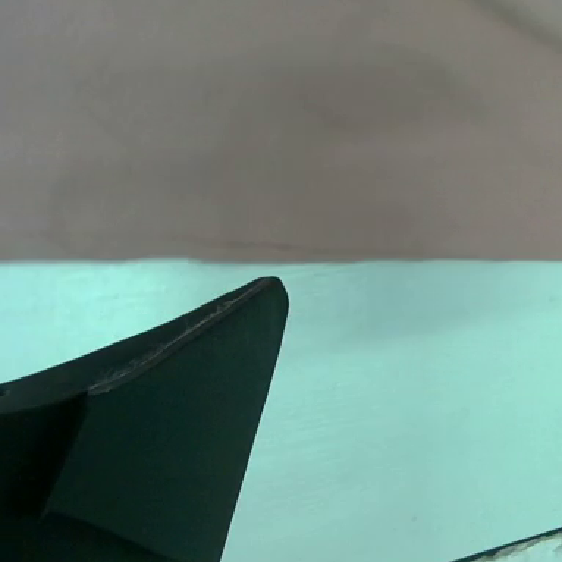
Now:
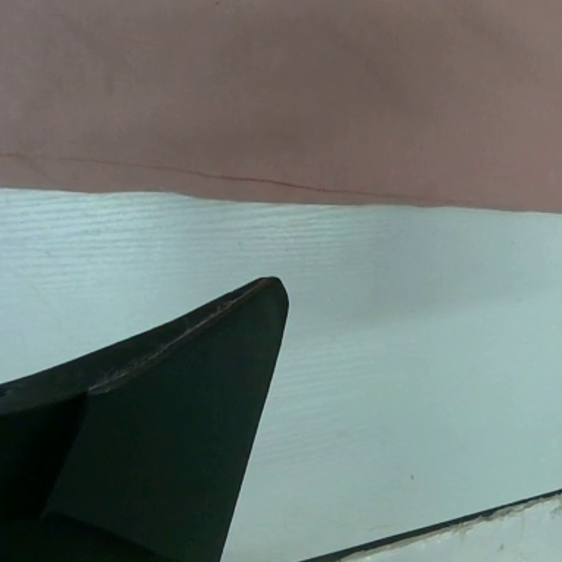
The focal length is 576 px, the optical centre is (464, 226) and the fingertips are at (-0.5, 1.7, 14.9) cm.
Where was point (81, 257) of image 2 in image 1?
[102, 320]
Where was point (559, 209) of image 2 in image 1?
[542, 256]
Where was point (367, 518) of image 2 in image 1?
[371, 561]
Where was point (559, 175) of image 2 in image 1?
[539, 225]
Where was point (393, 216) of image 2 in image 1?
[386, 269]
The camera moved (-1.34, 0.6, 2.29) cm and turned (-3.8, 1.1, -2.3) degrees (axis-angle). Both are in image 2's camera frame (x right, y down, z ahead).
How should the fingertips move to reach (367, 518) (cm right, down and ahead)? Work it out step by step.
In image 1: (371, 561)
Lens distortion: small
Without the rotation = (371, 561) rotated by (3.8, -1.1, 2.3) degrees = (351, 509)
Shift in x = 351 - 367 = -16 px
Pixels from centre = 351 - 464 = -113 px
Depth = (focal length * move right - pixels from centre * move ahead) / shift = (576 * (-1.34) - (-113) * 2.29) / (-16) = (-771.84 - (-258.77)) / (-16) = -513.07 / (-16) = 32.1 cm
Right of the camera ~ -5.4 cm
Down from the camera ~ 16.5 cm
Offset = (right, down, depth) - fingertips = (-5.4, 16.5, 32.1) - (-0.5, 1.7, 14.9) = (-4.9, 14.8, 17.2) cm
Between the fingers? no
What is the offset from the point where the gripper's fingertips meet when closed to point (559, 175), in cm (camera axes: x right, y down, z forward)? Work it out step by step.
In image 1: (539, 225)
Lens distortion: small
Without the rotation = (539, 225) rotated by (3.8, -1.1, 2.3) degrees = (529, 190)
Shift in x = 529 - 559 = -30 px
Pixels from centre = 529 - 464 = 65 px
Depth = (focal length * move right - pixels from centre * move ahead) / shift = (576 * (-1.34) - 65 * 2.29) / (-30) = (-771.84 - 148.85) / (-30) = -920.69 / (-30) = 30.7 cm
Right of the camera = (x - centre x) * depth / focal length = (559 - 464) * 30.7 / 576 = 5.1 cm
Down from the camera = (y - centre y) * depth / focal length = (175 - 226) * 30.7 / 576 = -2.7 cm
Offset = (right, down, depth) - fingertips = (5.1, -2.7, 30.7) - (-0.5, 1.7, 14.9) = (5.6, -4.4, 15.8) cm
Between the fingers? no
